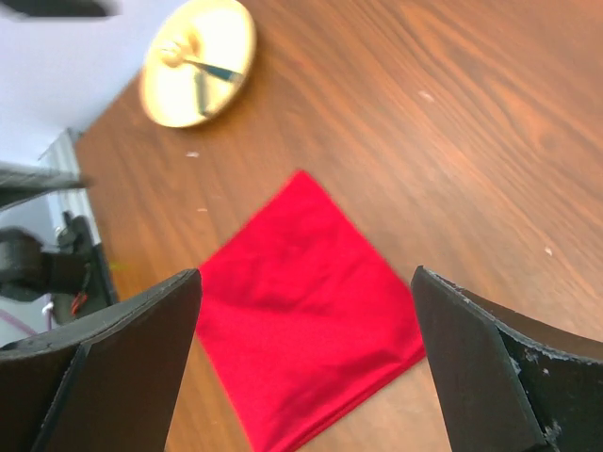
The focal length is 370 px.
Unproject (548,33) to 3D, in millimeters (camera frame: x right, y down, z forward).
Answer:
(219, -181, 334)

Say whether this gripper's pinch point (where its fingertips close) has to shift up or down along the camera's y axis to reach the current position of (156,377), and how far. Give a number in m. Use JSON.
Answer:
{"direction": "down", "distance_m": 0.024}

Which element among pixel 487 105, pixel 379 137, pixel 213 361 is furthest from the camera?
pixel 213 361

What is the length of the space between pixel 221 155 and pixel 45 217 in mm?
415

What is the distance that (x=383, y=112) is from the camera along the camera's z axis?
15.60 inches

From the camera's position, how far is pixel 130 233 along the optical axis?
0.556 metres

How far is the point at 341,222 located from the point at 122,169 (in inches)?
15.75

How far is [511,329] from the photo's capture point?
0.278 ft

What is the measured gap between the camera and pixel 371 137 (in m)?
0.398

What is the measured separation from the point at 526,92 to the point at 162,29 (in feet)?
1.695

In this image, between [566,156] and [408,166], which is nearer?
[566,156]

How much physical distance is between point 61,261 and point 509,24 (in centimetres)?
62.9

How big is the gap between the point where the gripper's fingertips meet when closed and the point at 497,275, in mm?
238

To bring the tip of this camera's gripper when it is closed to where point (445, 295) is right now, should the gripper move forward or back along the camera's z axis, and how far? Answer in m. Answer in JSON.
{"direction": "back", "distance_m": 0.034}

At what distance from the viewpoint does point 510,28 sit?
1.149 ft

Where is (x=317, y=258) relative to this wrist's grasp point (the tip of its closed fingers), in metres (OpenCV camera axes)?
(0.010, 0.011, 0.253)

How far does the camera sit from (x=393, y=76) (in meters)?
0.399

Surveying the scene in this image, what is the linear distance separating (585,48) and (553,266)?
193 mm

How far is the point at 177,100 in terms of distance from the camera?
529mm

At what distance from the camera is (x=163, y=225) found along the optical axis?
20.67 inches

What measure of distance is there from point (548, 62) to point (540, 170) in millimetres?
101

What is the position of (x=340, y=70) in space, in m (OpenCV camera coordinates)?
(0.037, -0.189, 0.431)

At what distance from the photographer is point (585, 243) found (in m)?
0.295

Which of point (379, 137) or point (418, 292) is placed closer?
point (418, 292)

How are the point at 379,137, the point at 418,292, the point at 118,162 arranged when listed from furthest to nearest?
1. the point at 118,162
2. the point at 379,137
3. the point at 418,292

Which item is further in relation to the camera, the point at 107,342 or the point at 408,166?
the point at 408,166

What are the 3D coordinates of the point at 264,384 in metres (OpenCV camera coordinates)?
(-0.049, 0.166, 0.401)
